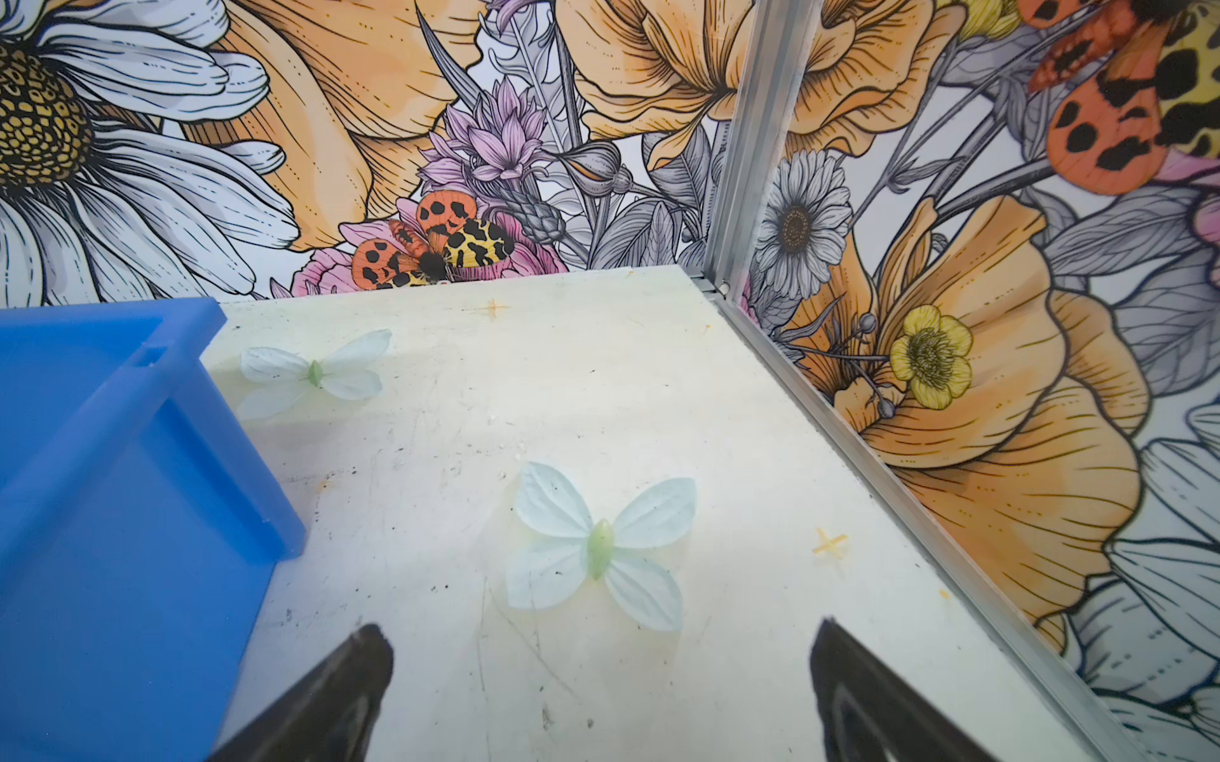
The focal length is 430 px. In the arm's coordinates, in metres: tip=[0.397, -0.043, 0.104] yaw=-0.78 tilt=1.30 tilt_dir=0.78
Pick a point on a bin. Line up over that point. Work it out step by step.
Bin: pixel (99, 494)
Going straight down, the gripper lands at: (587, 750)
Offset right in the image ~ -0.138 m
Offset up in the image ~ 0.035 m
Image right, in the arm's axes = (cos(yaw), sin(yaw)) = (cos(-0.78), sin(-0.78)) = (0.711, -0.703)
Image up, in the arm's axes = (-sin(yaw), cos(yaw)) = (0.703, 0.711)
Move = offset right * image right + offset up * image up = -0.138 * (0.711, -0.703) + 0.035 * (0.703, 0.711) = (-0.074, 0.122) m
Target = tip + move = (0.397, -0.043) + (-0.074, 0.122) = (0.323, 0.079) m
Length of the move = sqrt((-0.074)**2 + 0.122**2) = 0.143 m
Already lined up (within 0.02 m)? 0.143 >= 0.02, so no
